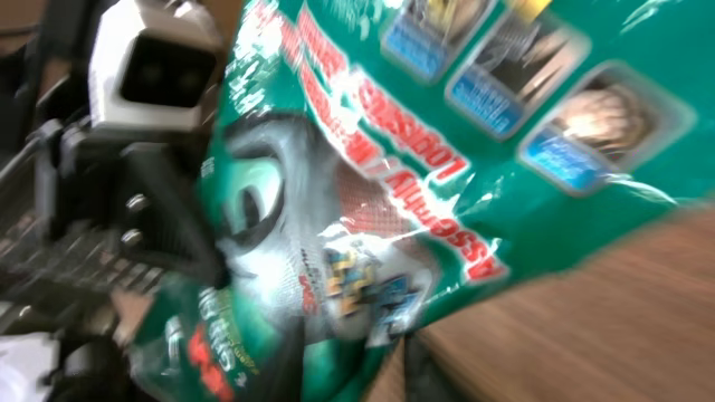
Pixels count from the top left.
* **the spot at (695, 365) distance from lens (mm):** 243
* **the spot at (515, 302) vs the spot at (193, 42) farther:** spot at (515, 302)
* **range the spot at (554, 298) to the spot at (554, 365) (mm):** 54
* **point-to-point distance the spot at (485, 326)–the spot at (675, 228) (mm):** 171
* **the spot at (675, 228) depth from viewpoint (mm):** 289
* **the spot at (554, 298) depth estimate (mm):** 306
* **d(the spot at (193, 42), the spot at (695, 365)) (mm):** 363
